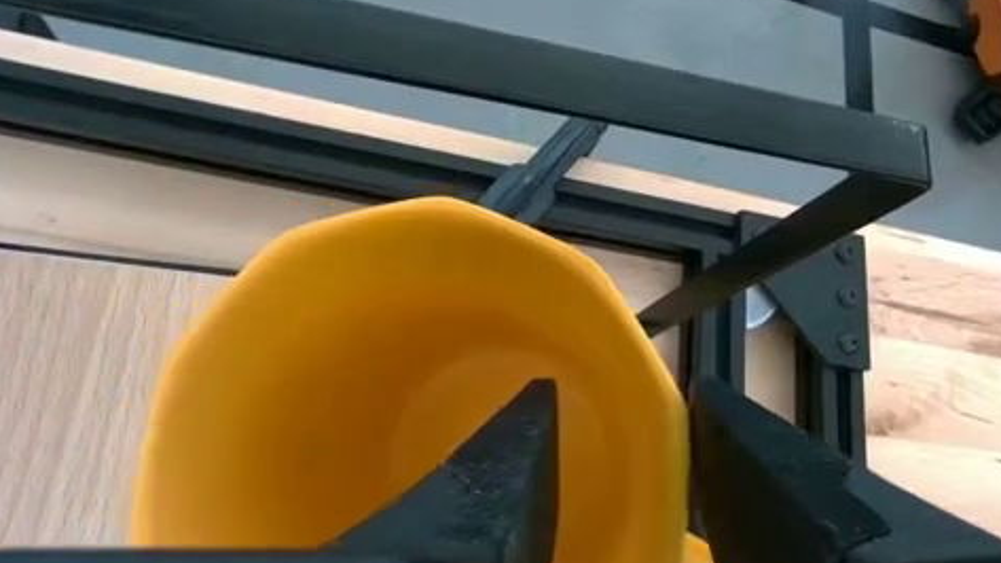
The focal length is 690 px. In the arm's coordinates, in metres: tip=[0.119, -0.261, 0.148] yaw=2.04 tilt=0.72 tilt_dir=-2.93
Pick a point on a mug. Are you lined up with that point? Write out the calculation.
Mug: pixel (386, 324)
Spot straight below the gripper: (634, 403)
Offset right in the image: about -0.040 m
Offset up in the image: about 0.016 m
Image right, in the arm's axes = (cos(yaw), sin(yaw)) = (cos(2.04), sin(2.04)) = (-0.452, 0.892)
Image up, in the arm's axes = (-sin(yaw), cos(yaw)) = (-0.892, -0.452)
Move = offset right * image right + offset up * image up = -0.040 * (-0.452, 0.892) + 0.016 * (-0.892, -0.452) = (0.004, -0.043) m
Goal = tip + move = (0.119, -0.261) + (0.004, -0.043) = (0.123, -0.304) m
Distance to move = sqrt(0.004^2 + (-0.043)^2) = 0.043 m
Lined up (within 0.02 m)? 0.043 >= 0.02, so no
